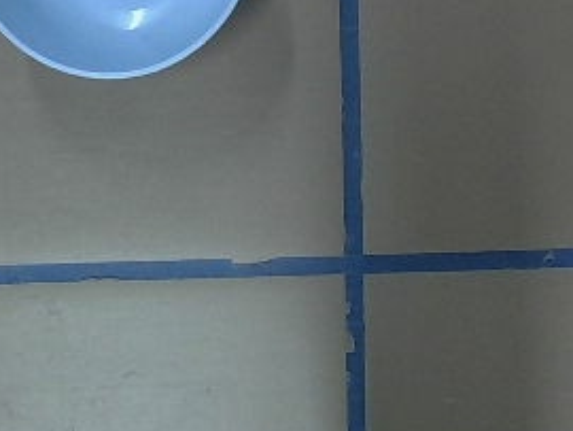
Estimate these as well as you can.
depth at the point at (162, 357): 52.2 centimeters.
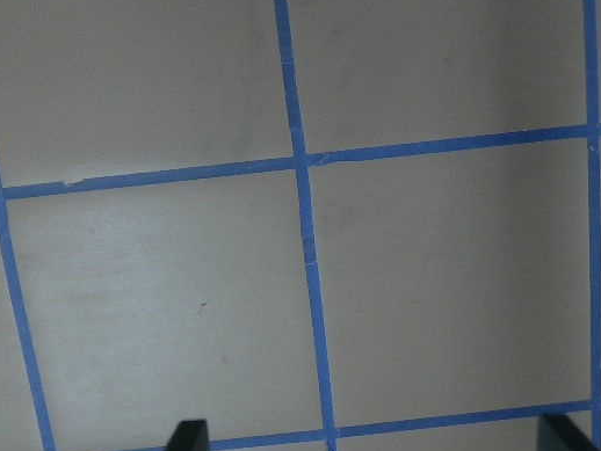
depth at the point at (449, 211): 44.1 centimeters.
